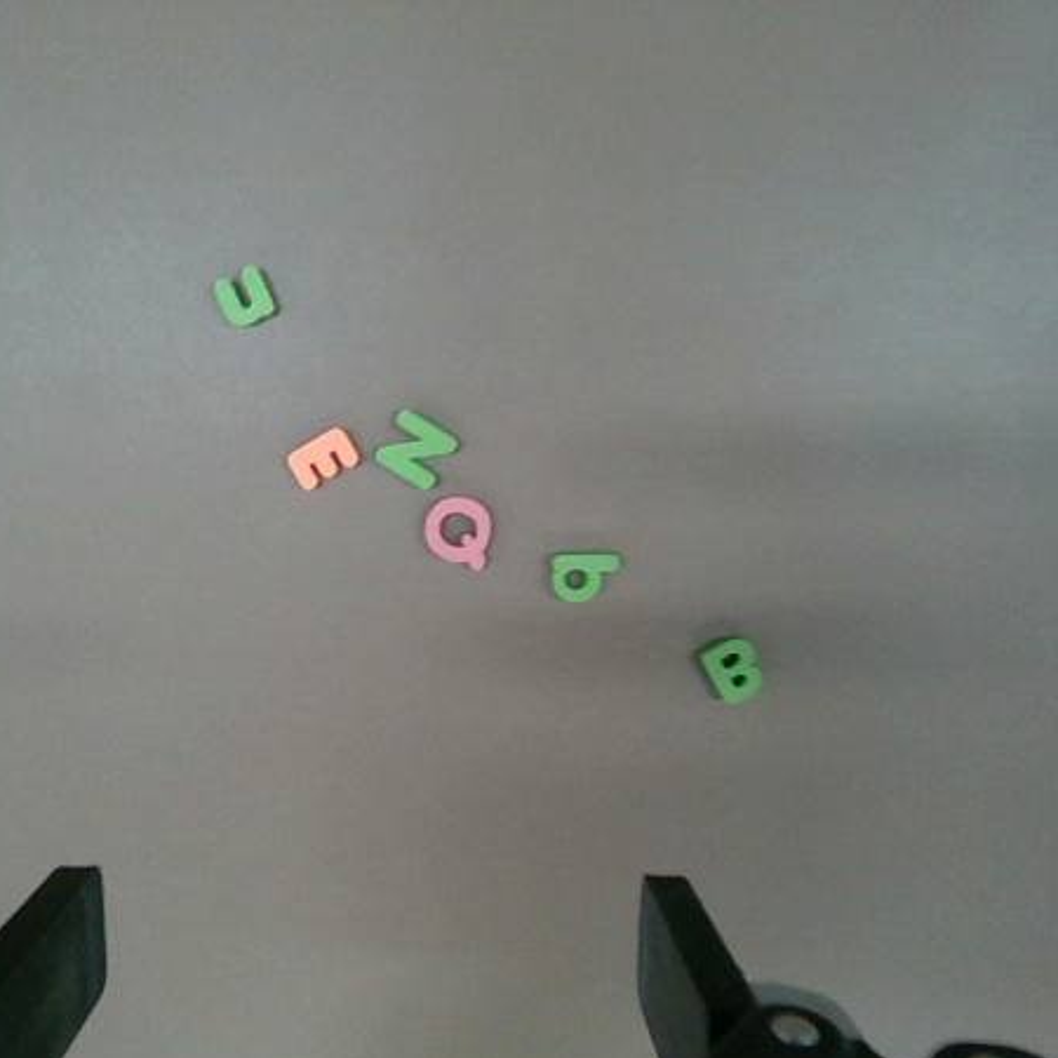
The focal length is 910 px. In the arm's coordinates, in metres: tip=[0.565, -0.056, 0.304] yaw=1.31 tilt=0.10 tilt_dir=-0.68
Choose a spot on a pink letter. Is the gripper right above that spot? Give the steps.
Pink letter: pixel (466, 551)
Where the gripper would land: (435, 586)
Gap right in the picture ≈ 0.017 m
Gap up in the picture ≈ 0.019 m
Picture right, in the arm's axes = (cos(yaw), sin(yaw)) = (cos(1.31), sin(1.31)) = (0.258, 0.966)
Picture up, in the arm's axes = (-sin(yaw), cos(yaw)) = (-0.966, 0.258)
Move = gap right × picture right + gap up × picture up = 0.017 × (0.258, 0.966) + 0.019 × (-0.966, 0.258) = (-0.014, 0.021) m
Goal = tip + move = (0.565, -0.056) + (-0.014, 0.021) = (0.551, -0.035) m
Distance to move = √((-0.014)² + 0.021²) = 0.025 m
Lined up (within 0.02 m)? 0.025 ≥ 0.02, so no
